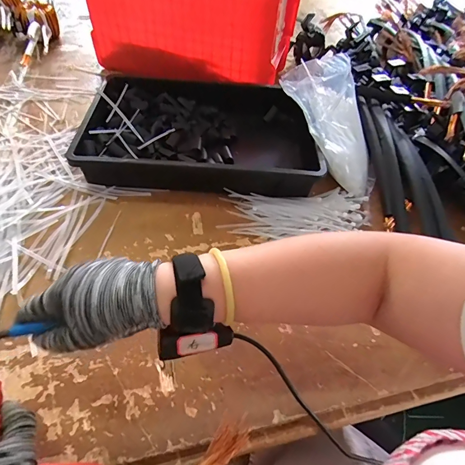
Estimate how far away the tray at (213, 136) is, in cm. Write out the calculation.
Opposite edges: (65, 154), (327, 171)
Physical size ≈ 44.0 cm
Size in pixels = √((327 − 65)² + (171 − 154)²) = 263 px
Focal length ≈ 340 px
Depth = focal length × physical size / size in pixels = 340 × 44.0 / 263 = 56.9 cm
